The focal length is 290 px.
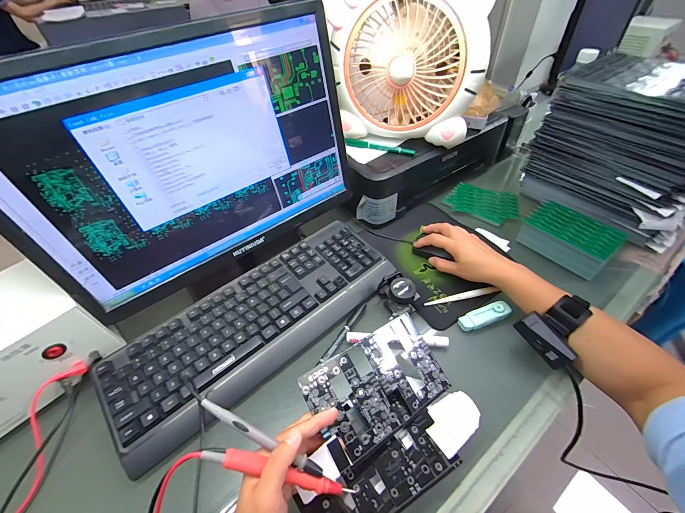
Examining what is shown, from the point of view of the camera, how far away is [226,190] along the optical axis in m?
0.424

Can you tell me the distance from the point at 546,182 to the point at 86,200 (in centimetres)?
73.8

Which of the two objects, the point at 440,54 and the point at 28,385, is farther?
the point at 440,54

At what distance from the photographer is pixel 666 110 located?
402mm

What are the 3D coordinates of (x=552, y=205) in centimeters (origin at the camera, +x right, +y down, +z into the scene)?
(37.4, -9.1, 52.4)

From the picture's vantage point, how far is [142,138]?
1.107 ft

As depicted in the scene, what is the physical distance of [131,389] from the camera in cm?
37.1

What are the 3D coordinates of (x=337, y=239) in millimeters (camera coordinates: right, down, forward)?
(-9, -31, 528)

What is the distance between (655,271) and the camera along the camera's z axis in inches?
19.32

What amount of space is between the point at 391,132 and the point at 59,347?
604mm

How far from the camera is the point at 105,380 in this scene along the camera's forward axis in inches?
14.82

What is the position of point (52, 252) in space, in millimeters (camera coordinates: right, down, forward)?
(-331, -5, 336)

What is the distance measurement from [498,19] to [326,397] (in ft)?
5.872

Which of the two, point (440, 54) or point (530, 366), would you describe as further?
point (440, 54)

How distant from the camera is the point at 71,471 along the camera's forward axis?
1.134 feet

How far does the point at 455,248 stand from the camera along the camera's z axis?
463 mm

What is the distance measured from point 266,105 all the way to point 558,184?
548 millimetres

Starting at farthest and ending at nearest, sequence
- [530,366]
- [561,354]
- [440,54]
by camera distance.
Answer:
[440,54]
[530,366]
[561,354]

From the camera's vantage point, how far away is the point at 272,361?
1.345ft

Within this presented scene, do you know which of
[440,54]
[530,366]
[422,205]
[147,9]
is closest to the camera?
[530,366]

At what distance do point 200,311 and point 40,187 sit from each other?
0.742 feet

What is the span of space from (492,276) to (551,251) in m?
0.158

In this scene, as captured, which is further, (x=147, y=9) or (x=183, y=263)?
(x=147, y=9)
